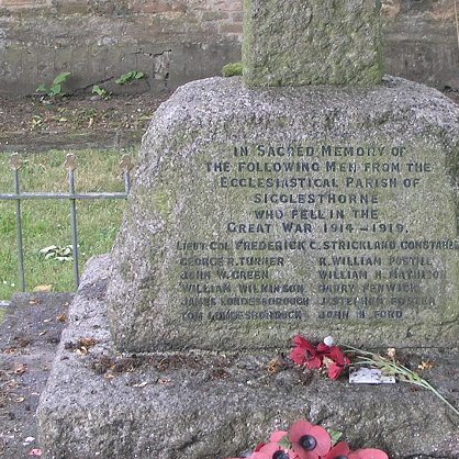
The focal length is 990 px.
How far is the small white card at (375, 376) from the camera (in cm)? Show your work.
Opposite edges: (349, 375), (395, 377)
Actual span ≈ 15.6 cm
Apparent span = √((395 - 349)² + (377 - 375)²) = 46 px
Depth = focal length × actual span / apparent span = 990 × 15.6 / 46 = 335.7 cm
